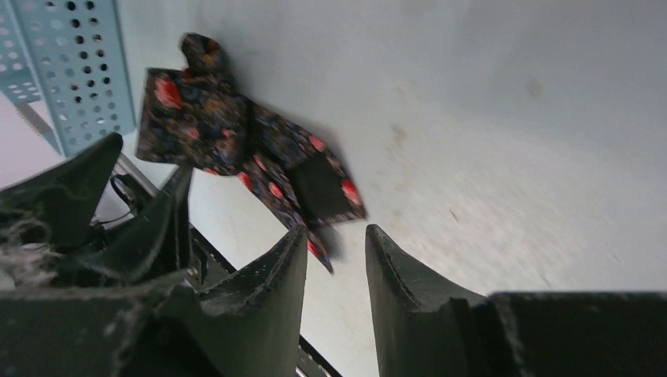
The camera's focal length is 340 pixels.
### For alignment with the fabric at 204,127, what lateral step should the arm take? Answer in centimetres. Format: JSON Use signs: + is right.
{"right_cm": -9.2}

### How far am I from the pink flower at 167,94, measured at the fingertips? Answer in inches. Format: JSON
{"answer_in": 6.3}

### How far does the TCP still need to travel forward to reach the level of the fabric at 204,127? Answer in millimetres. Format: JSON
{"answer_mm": 103}

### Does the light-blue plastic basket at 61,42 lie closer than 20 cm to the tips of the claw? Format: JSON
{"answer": false}

